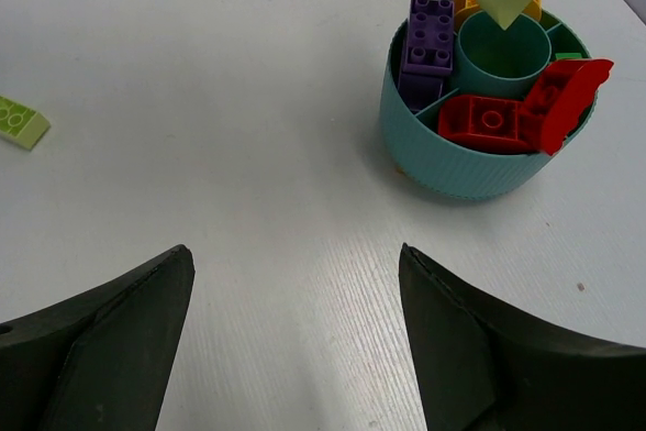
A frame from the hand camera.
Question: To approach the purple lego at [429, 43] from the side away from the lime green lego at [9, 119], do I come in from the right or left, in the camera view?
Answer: right

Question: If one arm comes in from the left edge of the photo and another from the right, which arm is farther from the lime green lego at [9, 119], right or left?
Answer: right

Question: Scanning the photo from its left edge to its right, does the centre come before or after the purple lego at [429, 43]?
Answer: before

